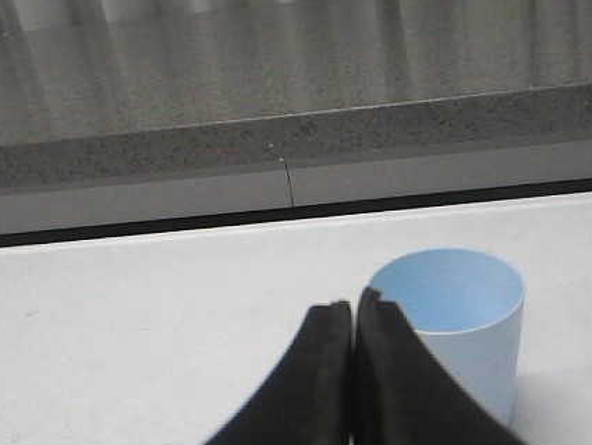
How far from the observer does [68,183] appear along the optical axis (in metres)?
0.606

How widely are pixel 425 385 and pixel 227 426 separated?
2.6 cm

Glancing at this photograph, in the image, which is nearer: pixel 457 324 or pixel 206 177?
pixel 457 324

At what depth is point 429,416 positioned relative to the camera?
0.081 m

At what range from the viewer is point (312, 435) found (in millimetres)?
79

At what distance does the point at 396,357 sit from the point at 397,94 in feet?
1.598

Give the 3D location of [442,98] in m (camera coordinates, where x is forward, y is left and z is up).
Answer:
(0.534, -0.117, 0.099)

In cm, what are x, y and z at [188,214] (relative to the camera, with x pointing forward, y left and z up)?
(61.4, 9.4, 0.8)

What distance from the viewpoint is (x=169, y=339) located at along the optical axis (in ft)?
1.541

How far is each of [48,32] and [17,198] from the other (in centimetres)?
65.9

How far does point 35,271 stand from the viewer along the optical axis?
0.590m

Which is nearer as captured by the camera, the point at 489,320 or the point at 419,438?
the point at 419,438

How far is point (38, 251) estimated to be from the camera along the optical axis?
62.2cm

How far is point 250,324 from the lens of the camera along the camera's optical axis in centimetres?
46.9

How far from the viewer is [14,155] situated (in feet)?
1.960

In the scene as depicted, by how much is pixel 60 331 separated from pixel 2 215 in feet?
0.593

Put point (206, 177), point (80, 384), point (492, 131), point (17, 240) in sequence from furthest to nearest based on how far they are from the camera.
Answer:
1. point (17, 240)
2. point (206, 177)
3. point (492, 131)
4. point (80, 384)
